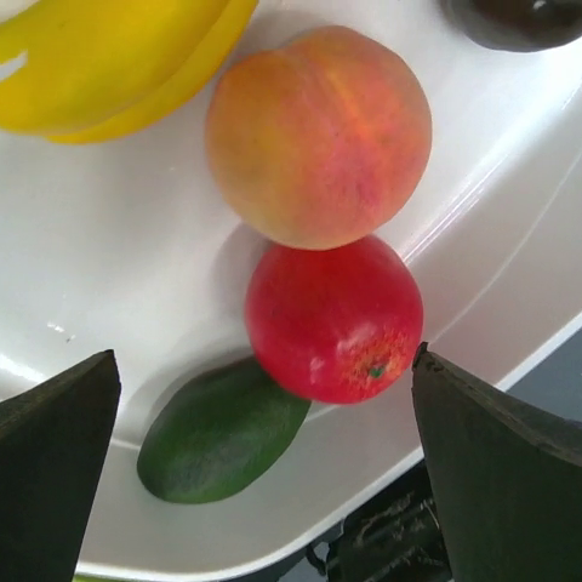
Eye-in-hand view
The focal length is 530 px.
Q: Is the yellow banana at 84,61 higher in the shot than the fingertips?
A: Yes.
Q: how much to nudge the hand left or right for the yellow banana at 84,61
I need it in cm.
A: Roughly 4 centimetres to the left.
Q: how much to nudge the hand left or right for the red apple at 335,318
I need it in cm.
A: Roughly 3 centimetres to the right.
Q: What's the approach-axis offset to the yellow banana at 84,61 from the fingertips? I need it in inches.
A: Approximately 2 inches.
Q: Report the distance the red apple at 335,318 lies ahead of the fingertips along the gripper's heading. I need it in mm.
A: 40 millimetres from the fingertips.
